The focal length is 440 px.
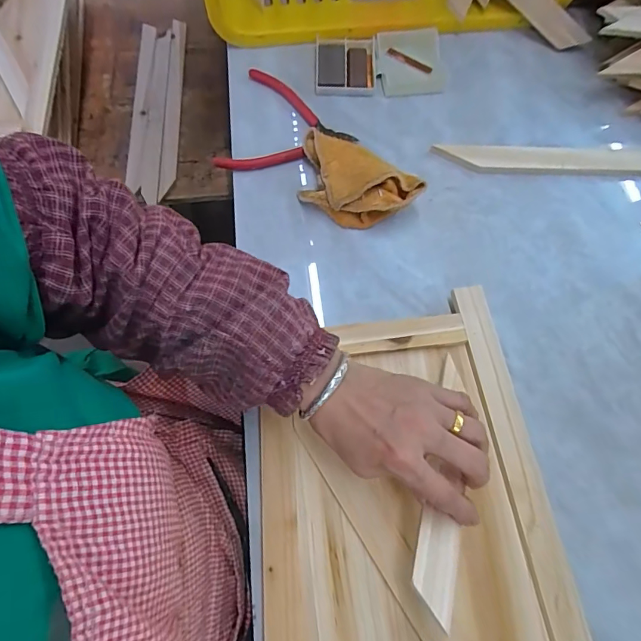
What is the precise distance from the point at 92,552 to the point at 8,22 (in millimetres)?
789

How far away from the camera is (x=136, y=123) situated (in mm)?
784

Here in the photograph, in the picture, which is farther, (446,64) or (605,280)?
(446,64)

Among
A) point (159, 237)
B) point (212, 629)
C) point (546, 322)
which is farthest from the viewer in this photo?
point (546, 322)

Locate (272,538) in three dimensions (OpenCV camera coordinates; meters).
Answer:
(-0.038, 0.169, 0.332)

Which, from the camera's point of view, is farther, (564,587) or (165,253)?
(564,587)

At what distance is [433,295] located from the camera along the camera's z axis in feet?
1.40

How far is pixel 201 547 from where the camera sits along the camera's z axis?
12.46 inches

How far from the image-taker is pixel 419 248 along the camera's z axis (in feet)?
1.45

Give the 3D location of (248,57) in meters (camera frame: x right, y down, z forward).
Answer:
(-0.085, -0.309, 0.520)

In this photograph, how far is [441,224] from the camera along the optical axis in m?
0.46

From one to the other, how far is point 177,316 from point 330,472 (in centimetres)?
18.6

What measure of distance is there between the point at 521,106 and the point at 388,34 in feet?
0.58

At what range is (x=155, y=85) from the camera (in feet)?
2.62

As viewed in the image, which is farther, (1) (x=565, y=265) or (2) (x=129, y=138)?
(2) (x=129, y=138)

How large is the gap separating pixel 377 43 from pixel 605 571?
1.892ft

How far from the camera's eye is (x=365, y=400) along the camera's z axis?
0.947 ft

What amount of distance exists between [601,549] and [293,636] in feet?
0.84

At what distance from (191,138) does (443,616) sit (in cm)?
78.2

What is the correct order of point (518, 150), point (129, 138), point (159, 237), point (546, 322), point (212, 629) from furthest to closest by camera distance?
point (129, 138)
point (518, 150)
point (546, 322)
point (212, 629)
point (159, 237)

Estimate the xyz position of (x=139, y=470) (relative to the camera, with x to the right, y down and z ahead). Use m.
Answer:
(-0.091, 0.076, 0.215)

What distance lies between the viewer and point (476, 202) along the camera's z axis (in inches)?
18.34

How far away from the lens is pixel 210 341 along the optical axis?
272 mm
